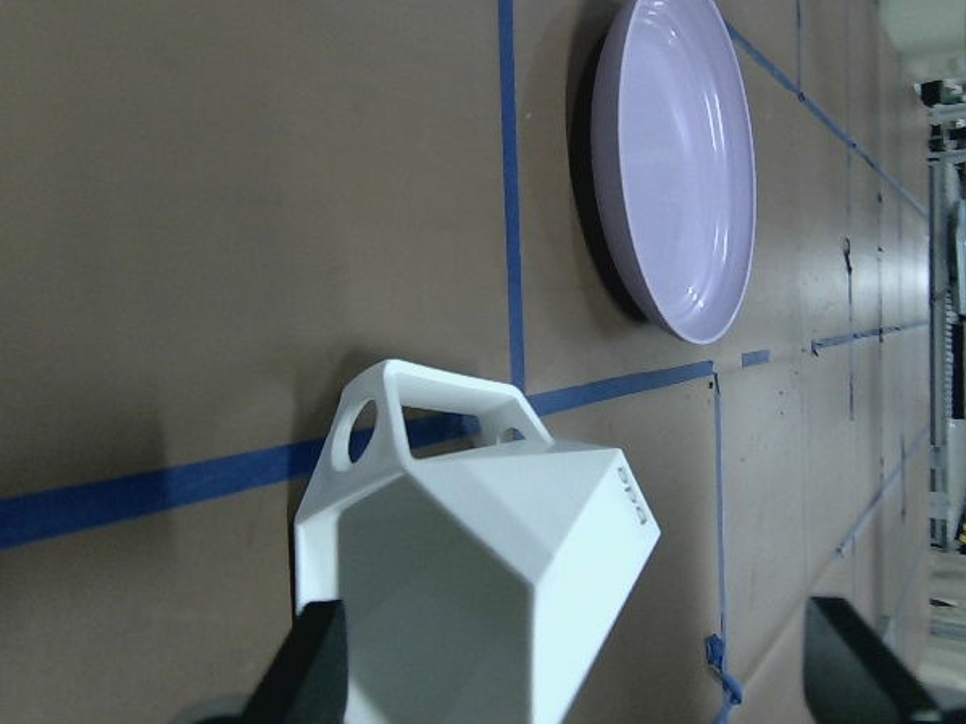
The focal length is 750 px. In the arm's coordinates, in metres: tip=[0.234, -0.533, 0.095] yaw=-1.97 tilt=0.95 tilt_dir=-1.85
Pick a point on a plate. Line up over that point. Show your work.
Plate: at (671, 134)
Where the gripper would land: (506, 590)
Error right in the picture ≈ 0.259 m
Error up in the picture ≈ 0.172 m
Picture right, in the arm's axes = (cos(yaw), sin(yaw)) = (cos(-1.97), sin(-1.97)) = (-0.389, -0.921)
Picture up, in the arm's axes = (-sin(yaw), cos(yaw)) = (0.921, -0.389)
Move = error right × picture right + error up × picture up = 0.259 × (-0.389, -0.921) + 0.172 × (0.921, -0.389) = (0.058, -0.305) m
New position = tip + move = (0.234, -0.533) + (0.058, -0.305) = (0.292, -0.838) m
Length of the move = √(0.058² + (-0.305)²) = 0.310 m
Lined up already (within 0.02 m)? 0.310 ≥ 0.02, so no
